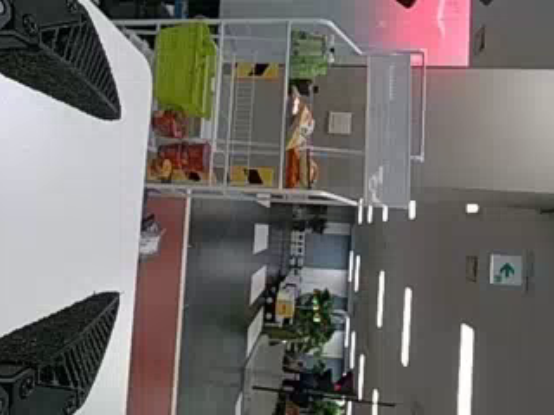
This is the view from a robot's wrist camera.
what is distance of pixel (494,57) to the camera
about 373.2 cm

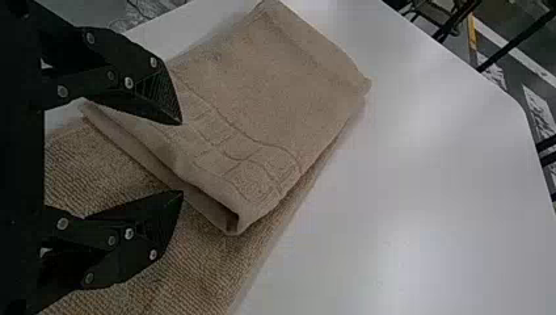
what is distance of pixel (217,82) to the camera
about 27.7 cm

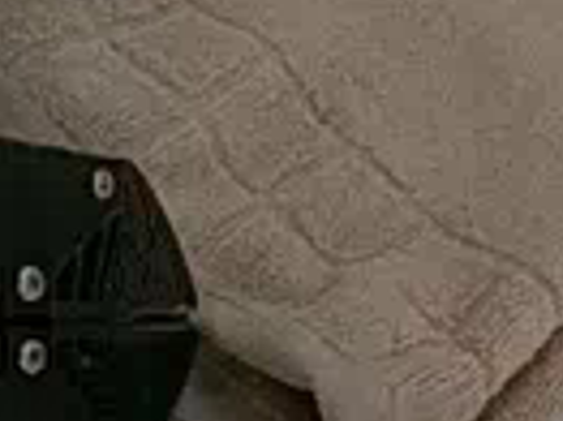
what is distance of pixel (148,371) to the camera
about 18.2 cm

